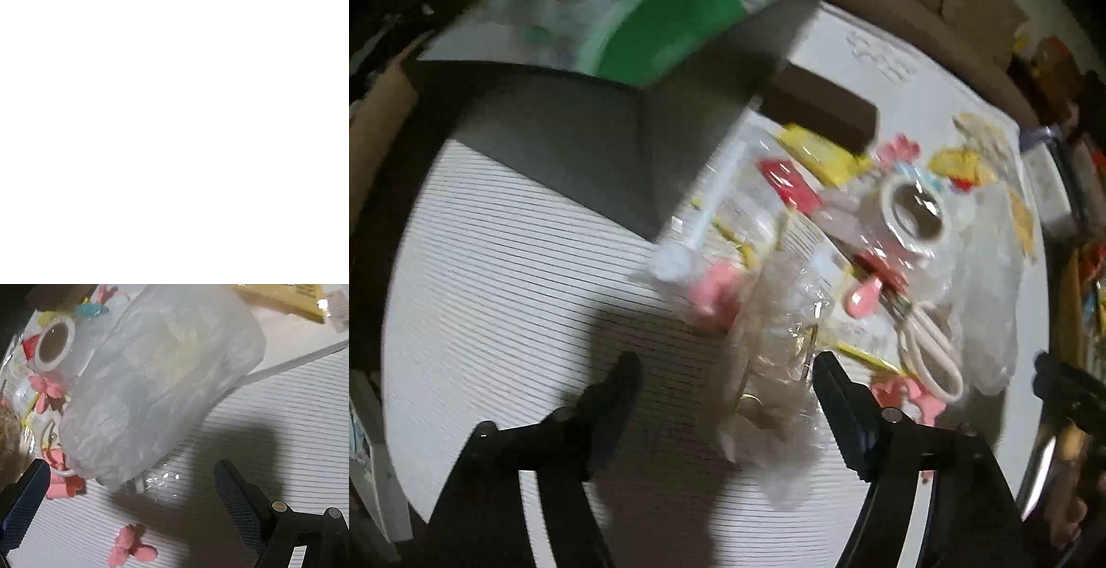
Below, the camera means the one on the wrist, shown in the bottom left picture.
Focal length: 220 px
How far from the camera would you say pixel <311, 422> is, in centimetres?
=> Around 17.7 centimetres.
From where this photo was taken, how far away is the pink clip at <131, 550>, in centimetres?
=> Around 17.4 centimetres.
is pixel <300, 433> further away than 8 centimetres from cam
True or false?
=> True.
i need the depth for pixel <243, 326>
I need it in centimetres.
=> Around 15.7 centimetres.
